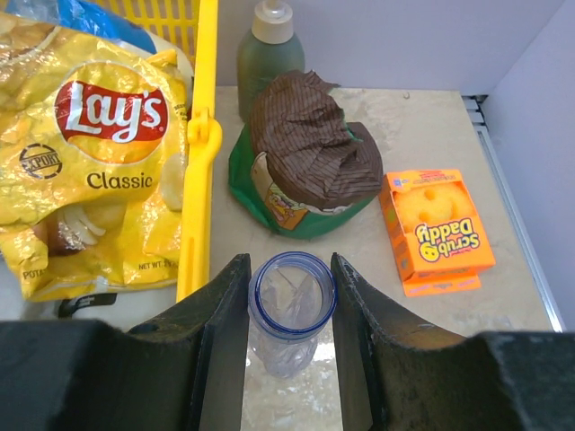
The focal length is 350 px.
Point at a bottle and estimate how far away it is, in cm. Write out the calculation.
Location: (270, 51)
Edges: (237, 61), (304, 61)
Size in the image = 304 - 237 = 67 px
Actual size ~ 8.0 cm
Distance = focal length * actual size / size in the image = 350 * 8.0 / 67 = 41.8 cm
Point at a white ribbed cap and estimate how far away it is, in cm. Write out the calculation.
Location: (272, 27)
Edges: (253, 21), (292, 21)
Size in the image = 292 - 253 = 39 px
Actual size ~ 4.2 cm
Distance = focal length * actual size / size in the image = 350 * 4.2 / 39 = 37.7 cm
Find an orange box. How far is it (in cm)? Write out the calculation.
Location: (442, 255)
Edges: (421, 170), (453, 291)
Size in the image = sqrt((453 - 421)**2 + (291 - 170)**2) = 125 px
Actual size ~ 15.7 cm
Distance = focal length * actual size / size in the image = 350 * 15.7 / 125 = 44.0 cm
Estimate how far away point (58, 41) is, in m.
0.252
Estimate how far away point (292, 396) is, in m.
0.366
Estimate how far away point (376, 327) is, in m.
0.075
